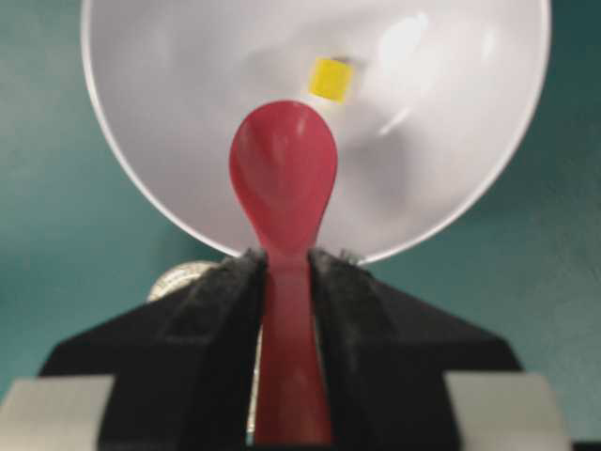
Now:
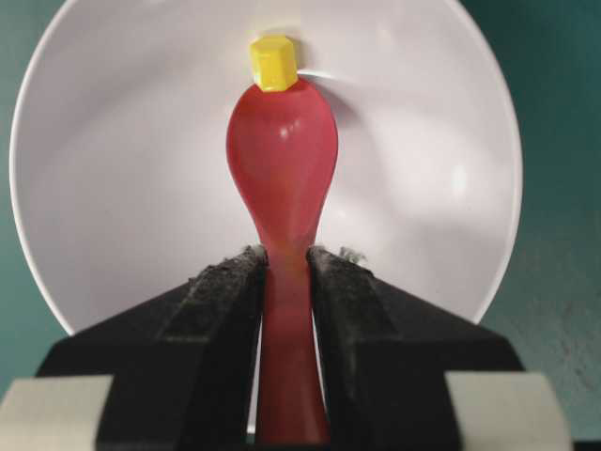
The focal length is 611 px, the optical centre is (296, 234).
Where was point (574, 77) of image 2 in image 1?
out of view
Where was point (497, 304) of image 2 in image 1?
[531, 139]
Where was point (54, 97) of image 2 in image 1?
out of view
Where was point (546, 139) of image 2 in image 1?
out of view
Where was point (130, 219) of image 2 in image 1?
[169, 57]
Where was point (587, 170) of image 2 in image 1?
out of view
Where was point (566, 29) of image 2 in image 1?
out of view
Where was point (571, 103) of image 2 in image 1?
out of view
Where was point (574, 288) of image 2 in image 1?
out of view
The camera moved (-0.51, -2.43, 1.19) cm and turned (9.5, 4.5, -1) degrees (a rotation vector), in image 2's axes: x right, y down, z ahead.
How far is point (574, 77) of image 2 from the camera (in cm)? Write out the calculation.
In image 1: out of view, so can't triangulate
Depth by eye ≈ 23.3 cm
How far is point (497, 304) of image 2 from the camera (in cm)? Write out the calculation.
In image 1: (531, 139)
Lens distortion: small
Without the rotation = (531, 139) rotated by (-9.5, -4.5, 1) degrees = (476, 246)
Shift in y = 246 − 304 = -58 px
Pixels from centre = 246 − 234 = 12 px
Depth = (focal length × move down − pixels from centre × move ahead) / shift = (611 × (-2.43) − 12 × 1.19) / (-58) = (-1484.73 − 14.28) / (-58) = -1499.01 / (-58) = 25.8 cm
